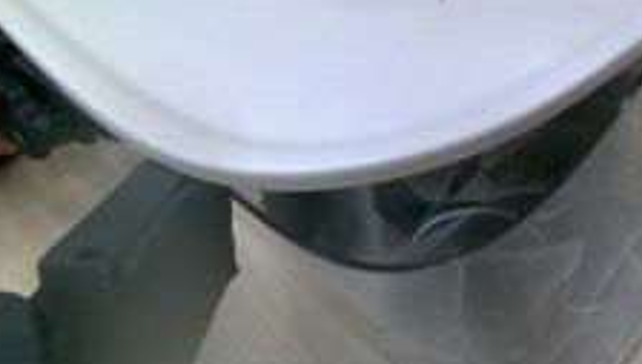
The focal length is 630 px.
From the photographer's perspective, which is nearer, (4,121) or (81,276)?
(81,276)

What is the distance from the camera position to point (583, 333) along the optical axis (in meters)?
0.150

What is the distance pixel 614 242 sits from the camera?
13.2 centimetres

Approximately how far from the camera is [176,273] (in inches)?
3.13

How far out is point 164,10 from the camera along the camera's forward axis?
4.66 inches

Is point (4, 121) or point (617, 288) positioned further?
point (4, 121)

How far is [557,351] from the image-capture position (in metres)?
0.148

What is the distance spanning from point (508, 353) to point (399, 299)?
3.0cm

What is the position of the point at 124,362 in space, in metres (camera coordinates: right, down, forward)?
(-0.021, 0.019, 0.072)

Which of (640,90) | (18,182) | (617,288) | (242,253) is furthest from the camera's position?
(18,182)

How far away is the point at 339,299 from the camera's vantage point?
0.779 feet

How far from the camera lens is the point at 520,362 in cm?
14.5

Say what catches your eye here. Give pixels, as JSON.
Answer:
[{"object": "clear plastic container", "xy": [540, 316]}]

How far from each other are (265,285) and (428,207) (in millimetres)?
132

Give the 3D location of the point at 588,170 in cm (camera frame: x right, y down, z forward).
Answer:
(5.0, -0.2, 11.1)

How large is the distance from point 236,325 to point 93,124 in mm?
121

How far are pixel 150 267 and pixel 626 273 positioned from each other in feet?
0.385

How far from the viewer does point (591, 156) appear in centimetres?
10.9
